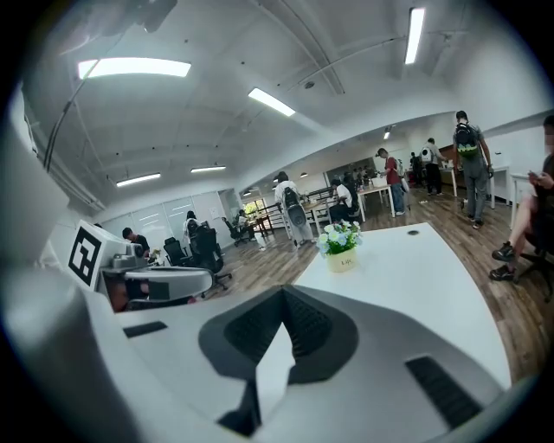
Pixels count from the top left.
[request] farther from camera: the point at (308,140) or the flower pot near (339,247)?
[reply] point at (308,140)
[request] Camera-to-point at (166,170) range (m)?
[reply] 3.74
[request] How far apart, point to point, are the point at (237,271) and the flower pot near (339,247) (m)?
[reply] 2.56
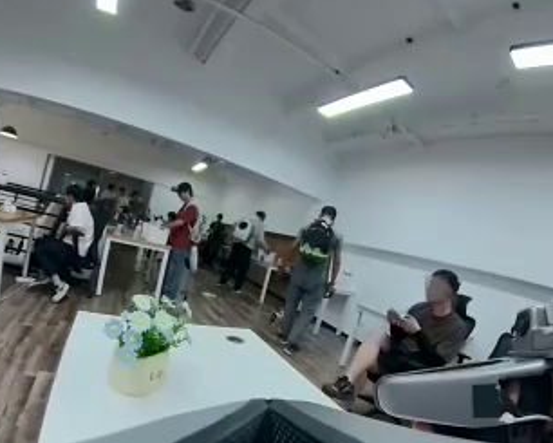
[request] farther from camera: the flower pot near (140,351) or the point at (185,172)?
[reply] point at (185,172)
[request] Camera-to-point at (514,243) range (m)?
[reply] 2.44
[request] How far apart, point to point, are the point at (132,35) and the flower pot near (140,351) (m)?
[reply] 4.28
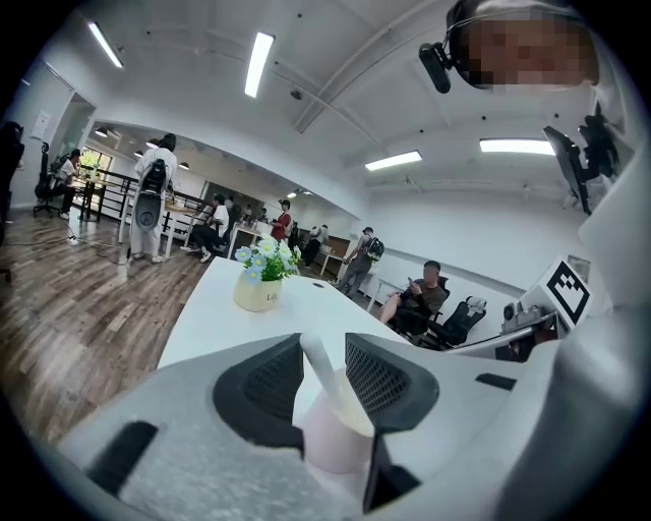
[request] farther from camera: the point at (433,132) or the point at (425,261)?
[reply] point at (425,261)
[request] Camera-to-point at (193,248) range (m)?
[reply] 2.32
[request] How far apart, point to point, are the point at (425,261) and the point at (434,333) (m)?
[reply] 1.70
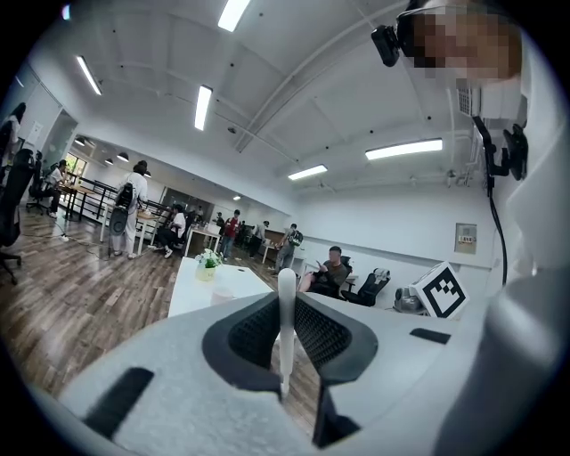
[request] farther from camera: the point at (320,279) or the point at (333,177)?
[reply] point at (333,177)
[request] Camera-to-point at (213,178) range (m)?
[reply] 3.53
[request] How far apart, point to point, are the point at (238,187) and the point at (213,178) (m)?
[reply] 0.81
